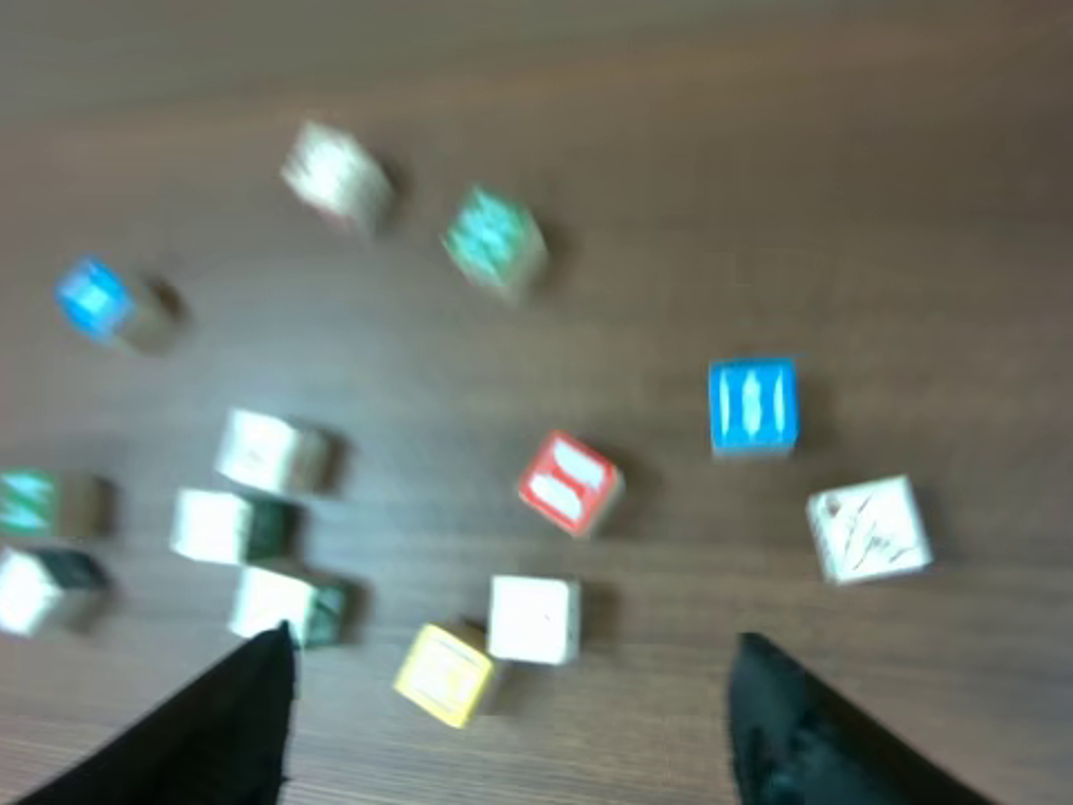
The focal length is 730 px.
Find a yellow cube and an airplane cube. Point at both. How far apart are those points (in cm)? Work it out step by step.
Yellow cube: at (445, 674), depth ≈ 28.2 cm
Airplane cube: at (863, 515), depth ≈ 25.5 cm
Gap in the image plane ≈ 16.4 cm
Depth gap = 28.2 − 25.5 = 2.7 cm
Straight-line distance = √(gap in the image plane² + depth gap²) = √(16.4² + 2.7²) = 16.6 cm
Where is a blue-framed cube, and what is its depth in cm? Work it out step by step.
Location: (754, 381)
Edge pixels: (752, 358), (756, 452)
Size in the image = √((756 − 752)² + (452 − 358)²) = 94 px
Physical size ≈ 3.6 cm
Distance from the camera = focal length × physical size ÷ size in the image = 730 × 3.6 ÷ 94 = 28.0 cm
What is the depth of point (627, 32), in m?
0.35
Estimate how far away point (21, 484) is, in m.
0.36
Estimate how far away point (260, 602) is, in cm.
31.0
